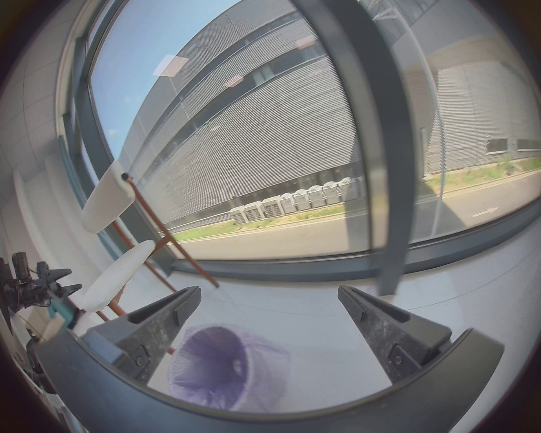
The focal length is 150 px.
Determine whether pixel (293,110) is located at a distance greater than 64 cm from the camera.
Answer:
nope
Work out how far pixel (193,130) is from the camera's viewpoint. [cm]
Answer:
Roughly 45.7 cm.
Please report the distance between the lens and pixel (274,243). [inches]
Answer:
The camera is 25.5 in from pixel (274,243).
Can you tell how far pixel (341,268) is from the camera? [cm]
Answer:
Around 49.4 cm.
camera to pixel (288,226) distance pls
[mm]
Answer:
It's roughly 565 mm from the lens.
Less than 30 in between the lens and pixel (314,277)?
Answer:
yep
